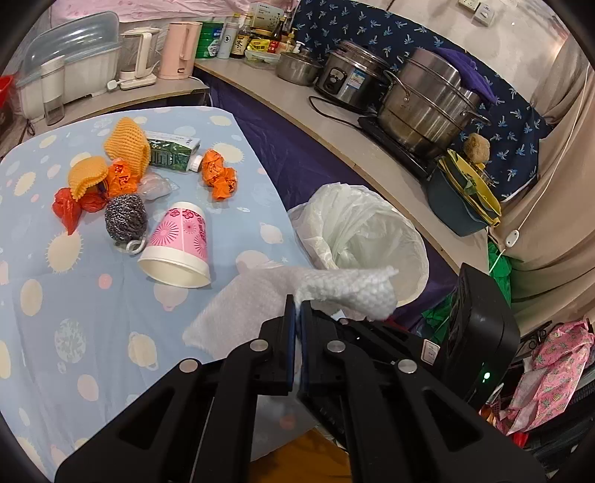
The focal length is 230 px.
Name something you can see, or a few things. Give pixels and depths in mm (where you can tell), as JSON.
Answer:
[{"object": "white paper towel", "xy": [349, 290], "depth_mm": 124}, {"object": "lined bin", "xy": [371, 230], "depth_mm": 496}, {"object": "table", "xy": [93, 316]}]

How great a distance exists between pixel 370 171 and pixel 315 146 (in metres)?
0.203

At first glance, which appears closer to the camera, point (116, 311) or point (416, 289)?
point (116, 311)

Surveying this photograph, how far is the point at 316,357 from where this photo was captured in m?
0.077

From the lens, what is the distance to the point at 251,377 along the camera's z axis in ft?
0.209

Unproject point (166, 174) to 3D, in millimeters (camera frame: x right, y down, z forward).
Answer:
(-216, -109, 317)

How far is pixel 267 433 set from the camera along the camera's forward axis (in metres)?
0.176

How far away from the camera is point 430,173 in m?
0.575

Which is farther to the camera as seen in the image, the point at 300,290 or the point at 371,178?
the point at 371,178

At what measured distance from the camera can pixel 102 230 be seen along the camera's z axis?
22.1 centimetres

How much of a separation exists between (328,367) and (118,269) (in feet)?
0.866

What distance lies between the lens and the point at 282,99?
1.961ft

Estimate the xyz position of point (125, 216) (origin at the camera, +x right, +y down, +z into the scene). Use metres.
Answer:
(-0.193, -0.028, 0.202)

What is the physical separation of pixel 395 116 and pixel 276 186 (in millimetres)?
469

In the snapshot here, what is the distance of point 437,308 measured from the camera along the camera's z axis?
621mm

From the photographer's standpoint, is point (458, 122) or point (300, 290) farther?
point (458, 122)

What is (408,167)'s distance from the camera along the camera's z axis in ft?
2.048

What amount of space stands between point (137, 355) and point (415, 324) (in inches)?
32.24
